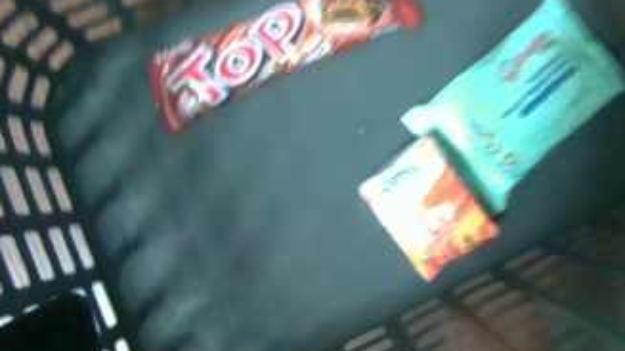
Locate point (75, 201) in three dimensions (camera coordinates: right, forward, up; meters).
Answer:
(-0.139, 0.390, -0.014)

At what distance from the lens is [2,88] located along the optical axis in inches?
13.64

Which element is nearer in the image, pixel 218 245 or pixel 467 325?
pixel 467 325

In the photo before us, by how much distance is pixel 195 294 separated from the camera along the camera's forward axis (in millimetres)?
401

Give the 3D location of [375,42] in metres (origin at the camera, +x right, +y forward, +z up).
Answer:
(0.042, 0.406, 0.089)

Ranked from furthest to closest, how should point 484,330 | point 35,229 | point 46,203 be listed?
1. point 46,203
2. point 35,229
3. point 484,330

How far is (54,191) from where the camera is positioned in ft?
1.225

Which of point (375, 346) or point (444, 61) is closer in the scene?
point (375, 346)

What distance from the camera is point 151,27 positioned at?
1.308 ft

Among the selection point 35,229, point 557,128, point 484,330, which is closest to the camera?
point 484,330

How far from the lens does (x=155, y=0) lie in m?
0.374

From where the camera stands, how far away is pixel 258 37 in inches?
15.35

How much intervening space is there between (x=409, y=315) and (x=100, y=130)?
223 mm

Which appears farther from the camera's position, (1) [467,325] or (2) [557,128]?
(2) [557,128]

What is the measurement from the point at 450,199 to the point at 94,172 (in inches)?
8.63

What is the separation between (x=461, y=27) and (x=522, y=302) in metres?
0.189

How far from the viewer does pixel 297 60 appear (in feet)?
1.283

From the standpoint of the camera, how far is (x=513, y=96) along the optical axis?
385mm

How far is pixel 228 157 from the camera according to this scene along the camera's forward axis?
40.5cm

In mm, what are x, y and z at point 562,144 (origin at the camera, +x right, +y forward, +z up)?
(166, 396, 20)

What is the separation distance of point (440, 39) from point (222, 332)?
0.234 metres

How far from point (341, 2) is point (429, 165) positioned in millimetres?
119

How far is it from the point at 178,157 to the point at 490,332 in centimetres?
21.8
